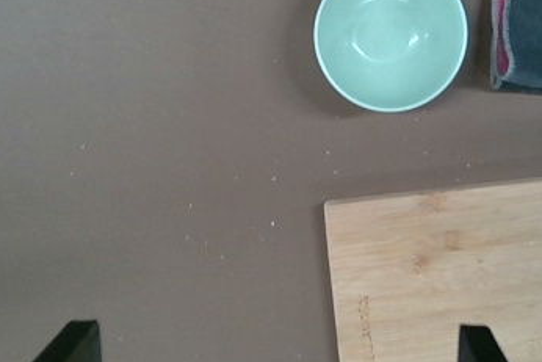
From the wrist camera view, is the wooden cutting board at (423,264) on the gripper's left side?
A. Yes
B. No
B

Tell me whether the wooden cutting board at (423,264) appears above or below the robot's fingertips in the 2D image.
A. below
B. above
B

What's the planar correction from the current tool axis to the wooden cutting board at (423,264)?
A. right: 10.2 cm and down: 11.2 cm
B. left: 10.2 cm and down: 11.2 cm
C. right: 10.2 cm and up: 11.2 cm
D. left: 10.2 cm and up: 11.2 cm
A

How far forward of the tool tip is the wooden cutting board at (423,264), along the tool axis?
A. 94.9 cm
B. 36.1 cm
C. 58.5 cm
B

